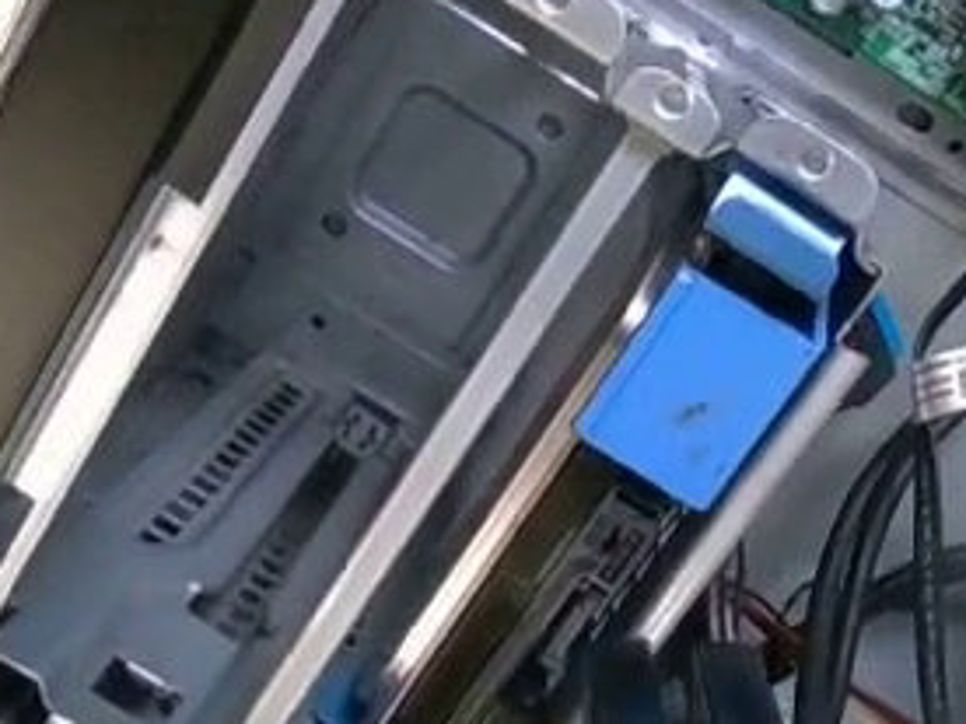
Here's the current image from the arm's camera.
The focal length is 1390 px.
Q: From the camera, how far is the blue bracket located at [768, 288]?
(A) 3.8 inches
(B) 6.9 inches
A: B
Q: Do you know how wide the blue bracket located at [768, 288] is?
(A) 0.8 inches
(B) 3.8 inches
(C) 0.4 inches
(D) 1.8 inches
A: A
Q: In the real world, how long is the blue bracket located at [768, 288]?
(A) 1.6 inches
(B) 2.2 inches
(C) 3.1 inches
A: A
